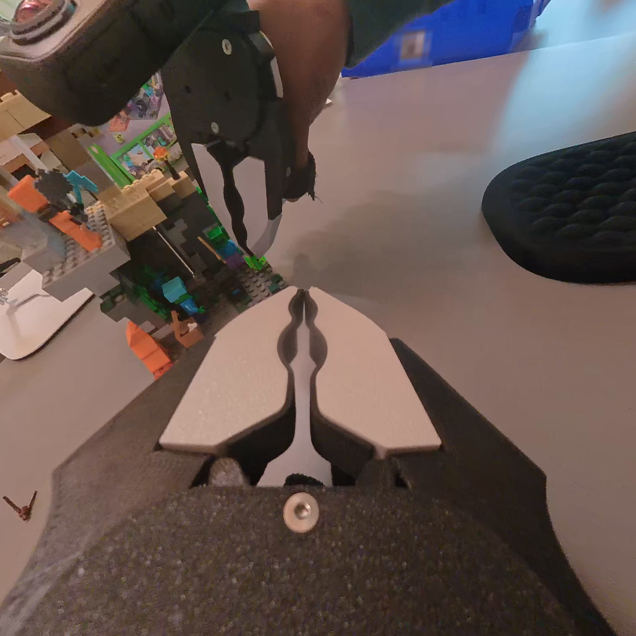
<question>I'd like to know which is nearer the camera: the build seen at (x=139, y=250) or the bin seen at (x=467, y=31).</question>
<answer>The build, it seems.</answer>
<question>Guess how far the spot at (x=164, y=237) is from the lens. (in meters)</question>
<answer>About 0.245 m.</answer>
<question>in the picture how much farther away the spot at (x=438, y=156) is than the spot at (x=180, y=76)
(in meters)</question>
<answer>Depth difference is 0.146 m.</answer>
<question>Report the depth value at the spot at (x=335, y=51). (in meters)</question>
<answer>About 0.177 m.</answer>
<question>Which object lies further away from the lens, the spot at (x=246, y=248) or the spot at (x=231, y=137)?</question>
<answer>Looks like the spot at (x=246, y=248).</answer>
